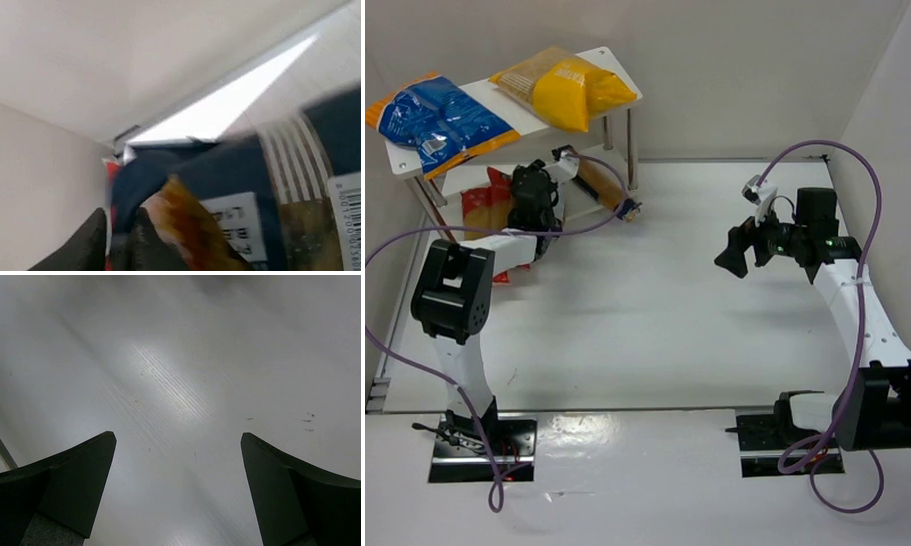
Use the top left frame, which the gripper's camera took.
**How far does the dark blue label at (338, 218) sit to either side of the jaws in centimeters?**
right: 6

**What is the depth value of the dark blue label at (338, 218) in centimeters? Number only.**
12

